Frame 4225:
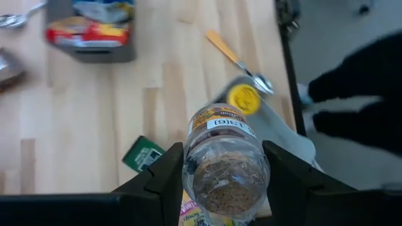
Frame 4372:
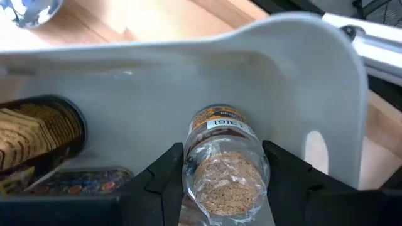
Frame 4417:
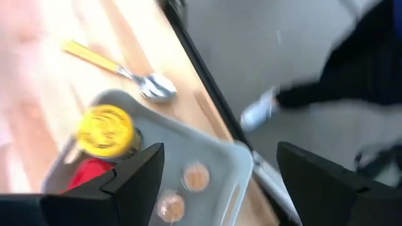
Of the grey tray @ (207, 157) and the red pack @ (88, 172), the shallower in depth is the red pack.
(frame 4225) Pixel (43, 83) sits 38.6 cm from the camera.
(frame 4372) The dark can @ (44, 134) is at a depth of 10.9 cm.
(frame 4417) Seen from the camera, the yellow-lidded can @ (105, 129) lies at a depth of 18.6 cm.
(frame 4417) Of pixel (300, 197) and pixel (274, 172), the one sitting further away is pixel (274, 172).
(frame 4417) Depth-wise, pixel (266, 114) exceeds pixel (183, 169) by 89.7 cm.
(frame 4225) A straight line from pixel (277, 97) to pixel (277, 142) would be 9.7 cm long.
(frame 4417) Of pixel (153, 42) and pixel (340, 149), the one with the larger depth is pixel (340, 149).
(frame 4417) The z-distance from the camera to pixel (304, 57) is 141.8 cm.
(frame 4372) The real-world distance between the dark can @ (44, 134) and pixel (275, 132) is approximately 13.7 cm.
